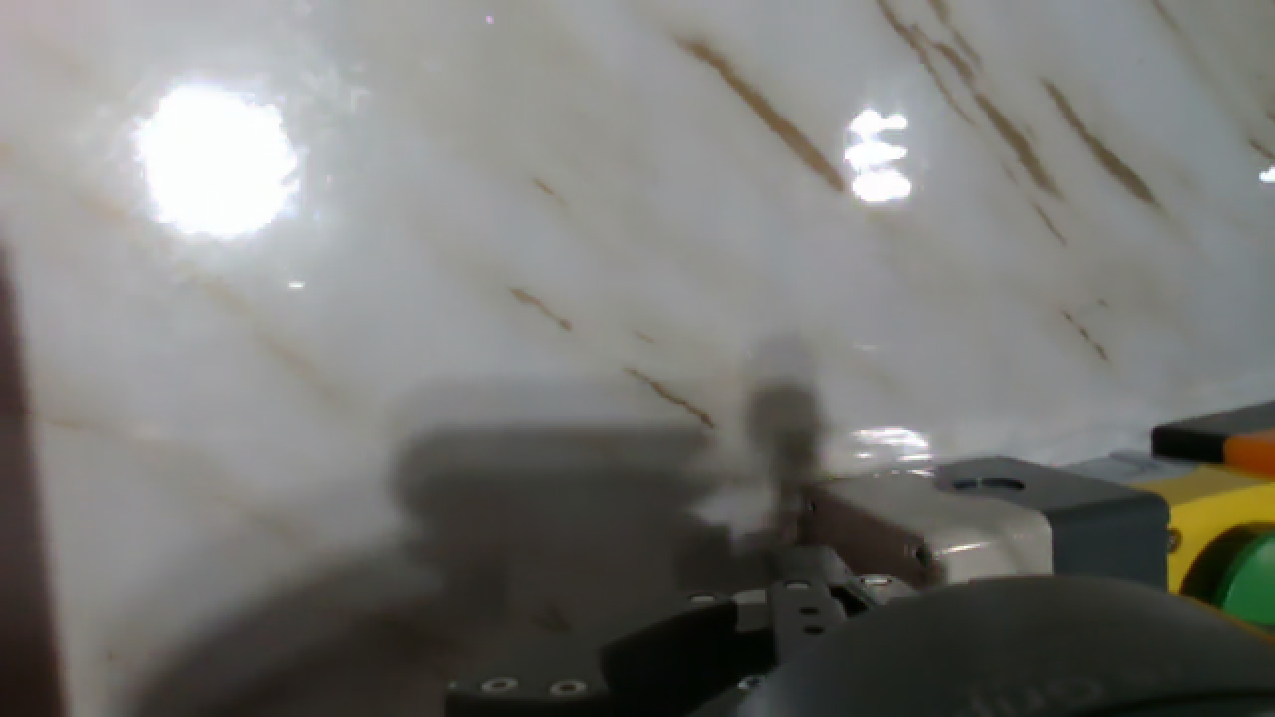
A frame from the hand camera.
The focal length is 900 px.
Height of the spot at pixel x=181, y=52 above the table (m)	0.000
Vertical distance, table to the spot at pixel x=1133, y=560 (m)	0.074
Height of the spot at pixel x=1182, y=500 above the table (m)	0.059
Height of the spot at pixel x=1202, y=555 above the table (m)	0.065
